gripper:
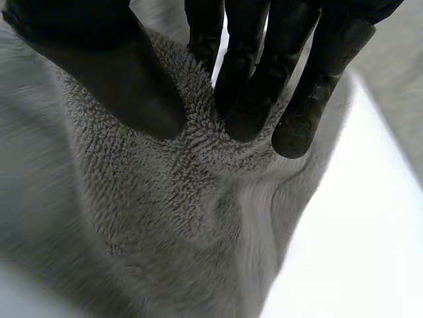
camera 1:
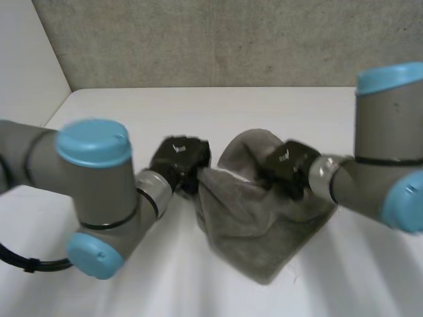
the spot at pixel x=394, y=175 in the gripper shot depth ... 0.487 meters
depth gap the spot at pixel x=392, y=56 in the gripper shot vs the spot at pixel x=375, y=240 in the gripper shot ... 0.162 meters
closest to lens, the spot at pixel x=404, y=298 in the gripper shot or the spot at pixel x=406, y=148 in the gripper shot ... The spot at pixel x=404, y=298 in the gripper shot
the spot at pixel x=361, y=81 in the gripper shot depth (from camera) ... 0.599 meters
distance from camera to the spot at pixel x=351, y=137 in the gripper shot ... 0.468 meters
